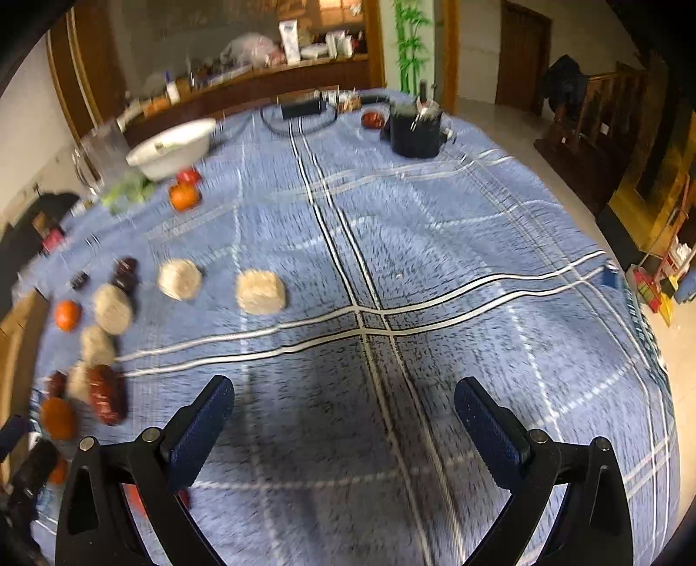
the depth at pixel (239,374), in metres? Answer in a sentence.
The depth is 0.137 m.
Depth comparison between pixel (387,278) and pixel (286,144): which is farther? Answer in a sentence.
Pixel (286,144) is deeper.
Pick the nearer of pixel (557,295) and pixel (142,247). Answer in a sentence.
Pixel (557,295) is closest.
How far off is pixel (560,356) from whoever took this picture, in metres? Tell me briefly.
Looks like 0.110 m.
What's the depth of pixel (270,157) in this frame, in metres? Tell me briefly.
Depth: 0.286 m.
